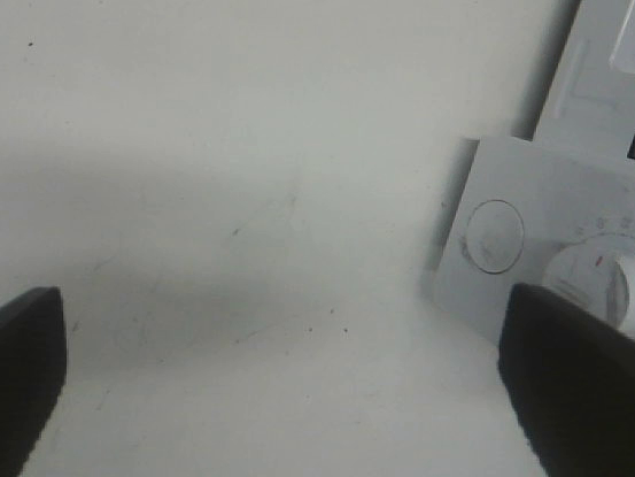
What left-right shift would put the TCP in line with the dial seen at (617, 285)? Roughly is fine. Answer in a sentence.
Seen from the wrist camera, the dial seen at (617, 285) is offset from the fingertips by 12 cm right.
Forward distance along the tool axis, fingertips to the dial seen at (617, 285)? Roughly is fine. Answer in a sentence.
The axial distance from the jaws to the dial seen at (617, 285) is 8 cm.
